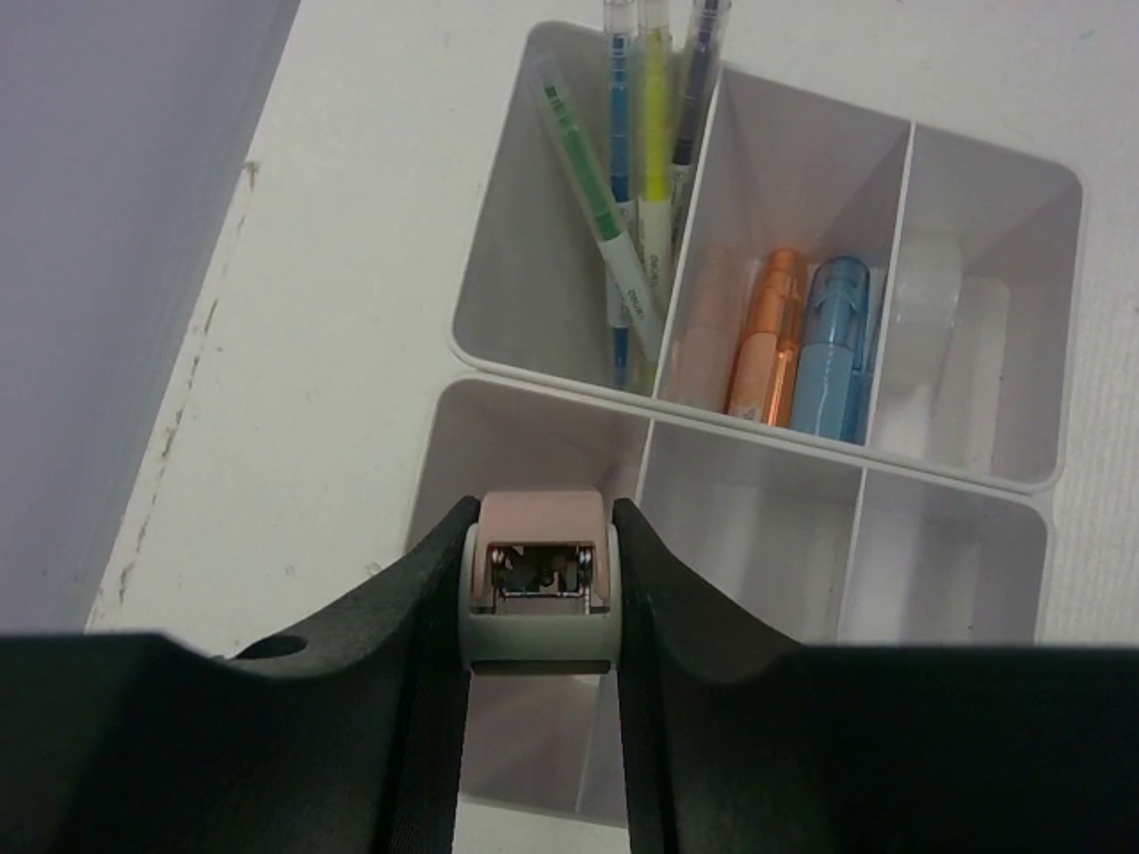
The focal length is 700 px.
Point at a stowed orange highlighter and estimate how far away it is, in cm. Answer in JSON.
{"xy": [760, 395], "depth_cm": 24.7}
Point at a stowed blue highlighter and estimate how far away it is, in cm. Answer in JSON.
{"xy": [832, 356], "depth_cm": 24.8}
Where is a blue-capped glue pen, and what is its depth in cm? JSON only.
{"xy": [614, 310], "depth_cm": 23.1}
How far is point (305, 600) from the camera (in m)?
0.323
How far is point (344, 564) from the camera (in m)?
0.320
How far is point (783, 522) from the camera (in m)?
0.258
